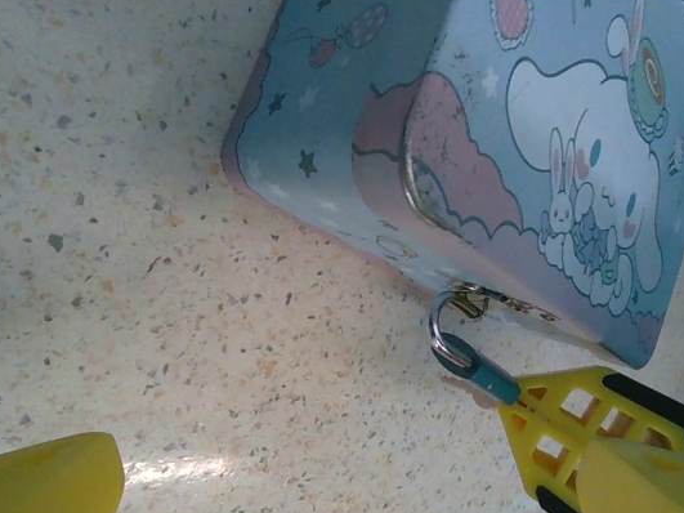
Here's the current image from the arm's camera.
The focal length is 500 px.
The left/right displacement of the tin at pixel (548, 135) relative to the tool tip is 48 millimeters to the right.
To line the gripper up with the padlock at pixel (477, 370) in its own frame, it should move 42 millimeters to the right and 28 millimeters down.
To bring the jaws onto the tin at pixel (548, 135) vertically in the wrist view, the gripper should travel 48 millimeters up.
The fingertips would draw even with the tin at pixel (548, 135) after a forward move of 56 millimeters.
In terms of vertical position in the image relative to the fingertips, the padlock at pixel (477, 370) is further up.
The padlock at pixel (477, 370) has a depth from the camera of 163 millimeters.
